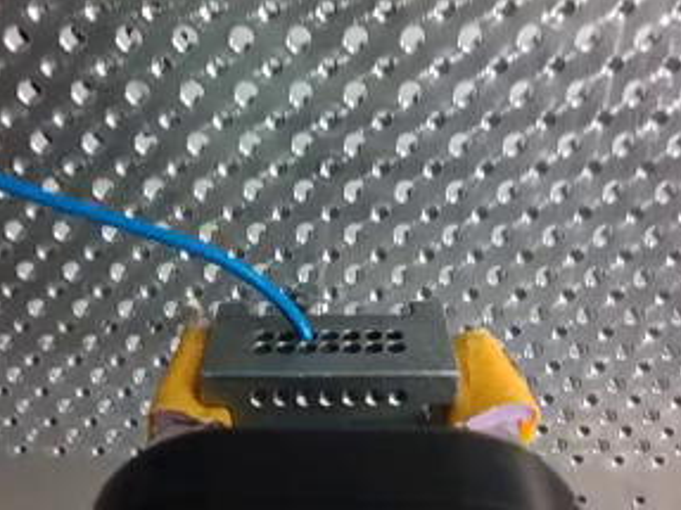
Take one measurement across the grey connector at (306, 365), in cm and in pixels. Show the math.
Real span: about 4.1 cm
Edge pixels: (202, 365), (454, 365)
Span in pixels = 454 - 202 = 252 px
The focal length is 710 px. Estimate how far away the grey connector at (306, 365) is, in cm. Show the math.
Depth = focal length * real span / span in pixels = 710 * 4.1 / 252 = 11.6 cm
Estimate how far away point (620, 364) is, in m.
0.324
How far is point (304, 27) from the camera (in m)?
0.250
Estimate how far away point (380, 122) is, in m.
0.269
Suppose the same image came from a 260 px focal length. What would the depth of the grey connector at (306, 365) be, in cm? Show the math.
Depth = focal length * real span / span in pixels = 260 * 4.1 / 252 = 4.2 cm
